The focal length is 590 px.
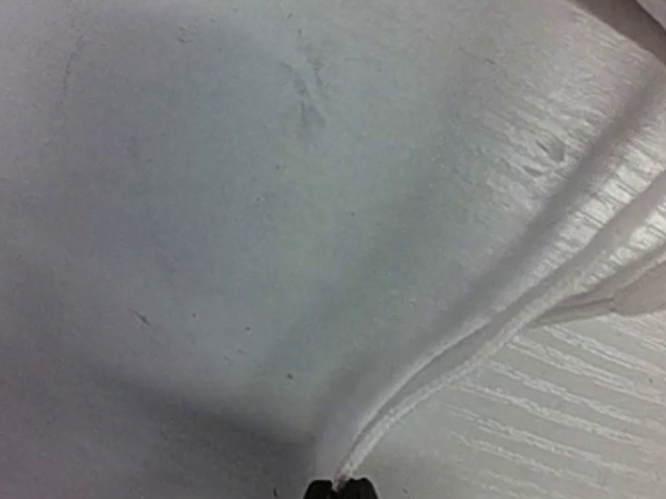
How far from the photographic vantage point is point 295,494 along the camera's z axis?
4.16 inches

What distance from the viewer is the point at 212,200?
0.10 meters

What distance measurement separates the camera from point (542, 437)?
3.92 inches

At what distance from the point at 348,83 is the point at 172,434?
72mm

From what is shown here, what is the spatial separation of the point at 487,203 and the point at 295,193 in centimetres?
3.2

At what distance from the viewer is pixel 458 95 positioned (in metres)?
0.09

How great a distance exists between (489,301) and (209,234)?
0.161 ft

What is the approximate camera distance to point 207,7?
0.09 meters

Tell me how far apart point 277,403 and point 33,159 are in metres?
0.07

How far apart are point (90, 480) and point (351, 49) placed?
0.327ft

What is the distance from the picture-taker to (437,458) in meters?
0.10

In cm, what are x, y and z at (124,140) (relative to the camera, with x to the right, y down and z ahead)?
(-3.7, -1.9, 9.9)

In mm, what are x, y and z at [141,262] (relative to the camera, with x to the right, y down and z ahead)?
(-34, 3, 101)

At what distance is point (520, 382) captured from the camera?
0.323 feet

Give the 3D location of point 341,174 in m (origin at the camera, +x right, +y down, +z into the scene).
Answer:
(0.001, -0.012, 0.096)

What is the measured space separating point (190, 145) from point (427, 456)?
7.0cm

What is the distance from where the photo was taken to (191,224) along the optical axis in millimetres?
100

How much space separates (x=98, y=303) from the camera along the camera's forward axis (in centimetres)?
10.4
